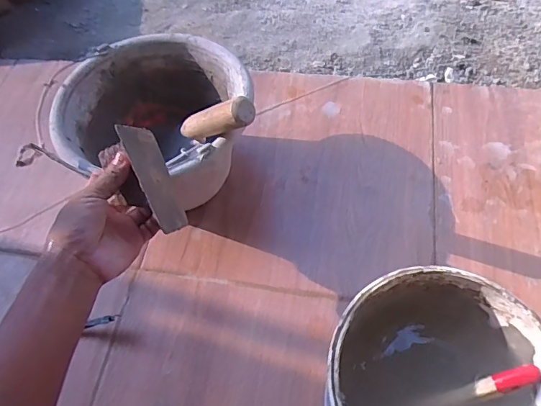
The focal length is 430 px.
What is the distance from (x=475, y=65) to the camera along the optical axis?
787 millimetres

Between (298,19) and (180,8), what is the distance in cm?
28.0

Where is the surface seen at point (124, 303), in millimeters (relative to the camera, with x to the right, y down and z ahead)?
(-196, 134, 581)

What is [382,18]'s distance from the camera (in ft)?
2.81

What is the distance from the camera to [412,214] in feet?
1.98

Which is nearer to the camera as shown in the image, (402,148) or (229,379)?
(229,379)

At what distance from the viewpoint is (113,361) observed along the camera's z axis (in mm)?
538

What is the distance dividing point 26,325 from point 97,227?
0.09 m

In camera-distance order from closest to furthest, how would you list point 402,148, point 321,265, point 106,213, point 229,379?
point 106,213, point 229,379, point 321,265, point 402,148

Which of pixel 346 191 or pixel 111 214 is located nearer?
pixel 111 214

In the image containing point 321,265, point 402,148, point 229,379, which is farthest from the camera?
point 402,148

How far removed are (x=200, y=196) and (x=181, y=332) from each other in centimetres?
18.2

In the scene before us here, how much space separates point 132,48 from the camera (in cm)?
60.0

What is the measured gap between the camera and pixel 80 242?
36.1cm

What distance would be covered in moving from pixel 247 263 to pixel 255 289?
0.127ft

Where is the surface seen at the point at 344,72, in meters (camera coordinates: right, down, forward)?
(0.134, -0.235, 0.781)

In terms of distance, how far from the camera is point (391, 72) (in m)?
0.78

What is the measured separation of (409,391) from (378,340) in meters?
0.05

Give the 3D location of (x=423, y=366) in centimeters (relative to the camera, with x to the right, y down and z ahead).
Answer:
(14.8, 15.8, 42.1)

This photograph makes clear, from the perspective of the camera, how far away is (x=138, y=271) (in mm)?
594

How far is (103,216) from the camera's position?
393 mm

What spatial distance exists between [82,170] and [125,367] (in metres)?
0.25

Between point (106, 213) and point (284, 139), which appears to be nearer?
point (106, 213)
